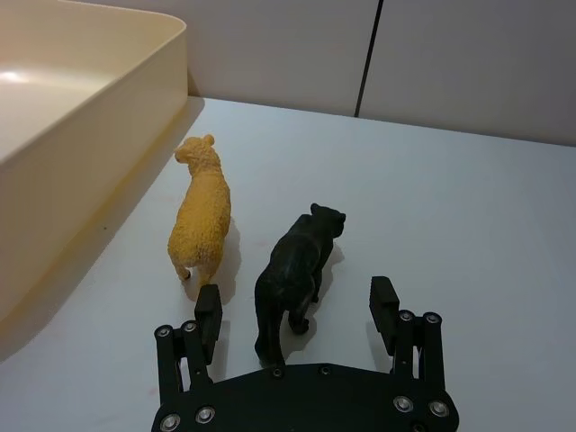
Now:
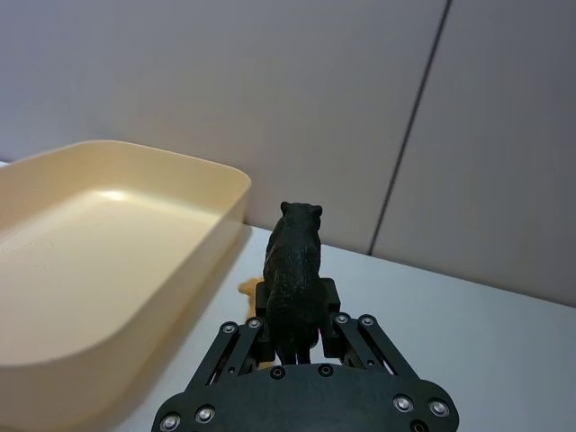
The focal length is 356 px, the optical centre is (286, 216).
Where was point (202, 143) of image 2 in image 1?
out of view
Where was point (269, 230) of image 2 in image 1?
[226, 102]
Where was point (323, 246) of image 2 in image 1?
[296, 112]
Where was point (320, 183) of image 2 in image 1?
[282, 21]
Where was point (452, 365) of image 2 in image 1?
[468, 230]
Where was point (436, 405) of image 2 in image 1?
on the gripper
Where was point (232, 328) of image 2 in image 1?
on the gripper
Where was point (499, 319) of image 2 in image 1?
[519, 173]
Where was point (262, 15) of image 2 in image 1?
out of view
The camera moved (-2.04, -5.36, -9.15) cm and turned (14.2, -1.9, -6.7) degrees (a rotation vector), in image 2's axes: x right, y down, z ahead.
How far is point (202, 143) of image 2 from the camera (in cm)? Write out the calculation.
Same point in image 1: out of view, so can't triangulate
Depth ≈ 48.1 cm
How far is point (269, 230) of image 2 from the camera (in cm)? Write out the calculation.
Same point in image 1: (226, 102)
Lens distortion: small
Without the rotation = (226, 102) rotated by (-14.2, 1.9, 6.7) degrees = (249, 189)
Parallax in y = 189 - 230 = -41 px
Pixels from centre = 189 - 216 = -27 px
Depth = (focal length × move down - pixels from centre × move ahead) / parallax = (356 × (-5.36) - (-27) × (-9.15)) / (-41) = (-1908.16 - 247.05) / (-41) = -2155.21 / (-41) = 52.6 cm
